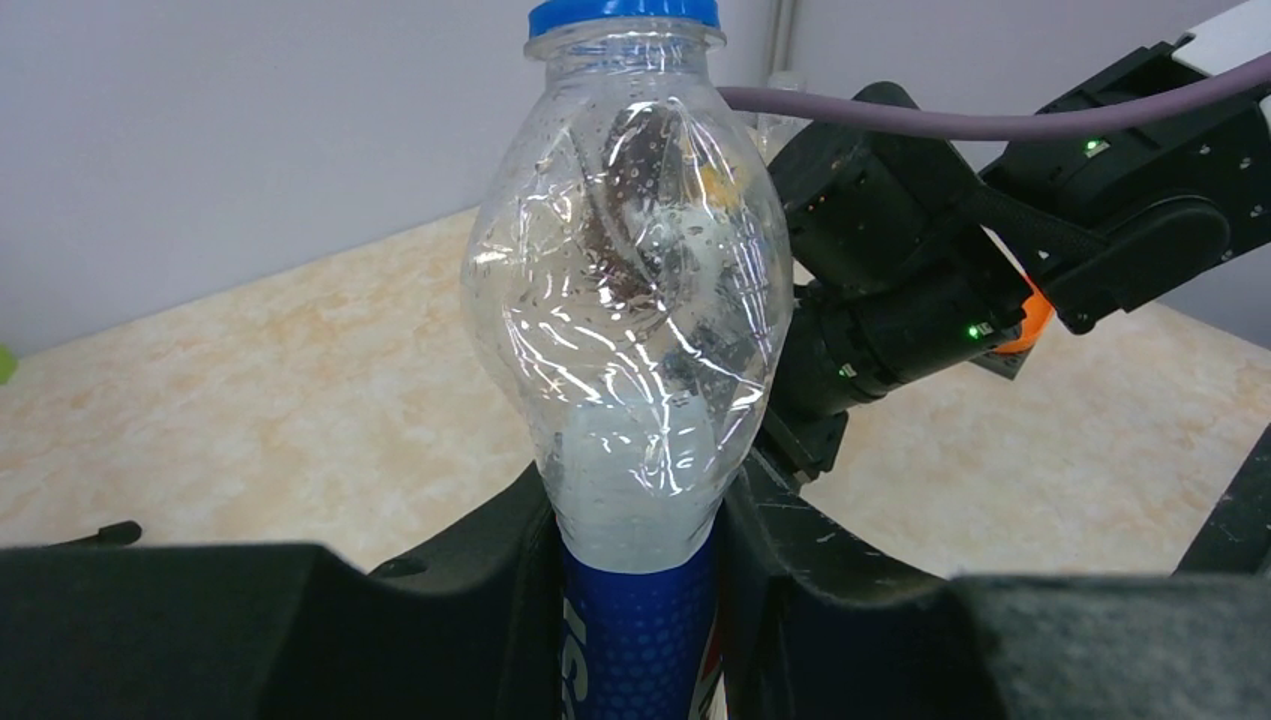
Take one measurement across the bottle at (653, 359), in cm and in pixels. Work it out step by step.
True size ≈ 4.4 cm
Endpoints: (481, 359), (777, 359)
Size in pixels = 777 − 481 = 296 px
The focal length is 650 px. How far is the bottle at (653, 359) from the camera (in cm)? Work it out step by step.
Distance from the camera = focal length × true size ÷ size in pixels = 650 × 4.4 ÷ 296 = 9.7 cm
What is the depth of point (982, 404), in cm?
52.9
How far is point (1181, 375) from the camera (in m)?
0.561
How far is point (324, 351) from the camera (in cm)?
55.7
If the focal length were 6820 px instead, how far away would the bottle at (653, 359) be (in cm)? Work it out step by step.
Distance from the camera = focal length × true size ÷ size in pixels = 6820 × 4.4 ÷ 296 = 101.4 cm
